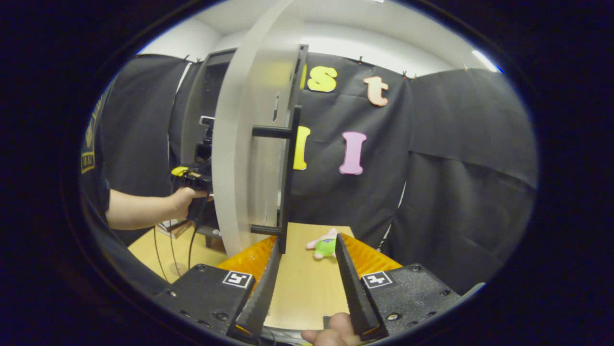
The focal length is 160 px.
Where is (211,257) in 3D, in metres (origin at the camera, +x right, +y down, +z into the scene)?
(-0.404, 0.381, 0.459)

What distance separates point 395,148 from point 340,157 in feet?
1.264

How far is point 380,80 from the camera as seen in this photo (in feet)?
2.519

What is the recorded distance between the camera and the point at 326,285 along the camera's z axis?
46.1 cm

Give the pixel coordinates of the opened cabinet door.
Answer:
(244, 158)

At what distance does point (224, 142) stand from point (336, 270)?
27.39 inches

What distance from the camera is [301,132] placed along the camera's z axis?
0.858m

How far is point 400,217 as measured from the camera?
912mm

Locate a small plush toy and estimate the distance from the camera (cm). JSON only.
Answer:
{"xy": [324, 244], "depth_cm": 62.6}

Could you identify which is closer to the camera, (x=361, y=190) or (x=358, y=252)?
(x=358, y=252)

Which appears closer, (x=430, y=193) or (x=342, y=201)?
(x=430, y=193)

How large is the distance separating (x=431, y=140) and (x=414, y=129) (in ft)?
0.581

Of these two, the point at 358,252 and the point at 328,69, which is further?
the point at 328,69

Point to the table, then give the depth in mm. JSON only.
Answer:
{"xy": [301, 288], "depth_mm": 441}

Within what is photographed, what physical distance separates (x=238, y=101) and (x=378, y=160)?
0.950 metres

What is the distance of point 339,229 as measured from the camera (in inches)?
34.08

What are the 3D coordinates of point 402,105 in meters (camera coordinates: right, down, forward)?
(0.629, -0.540, 0.795)

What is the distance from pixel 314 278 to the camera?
1.628ft

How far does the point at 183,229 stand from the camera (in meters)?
0.518

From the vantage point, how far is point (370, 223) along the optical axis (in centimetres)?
101.3
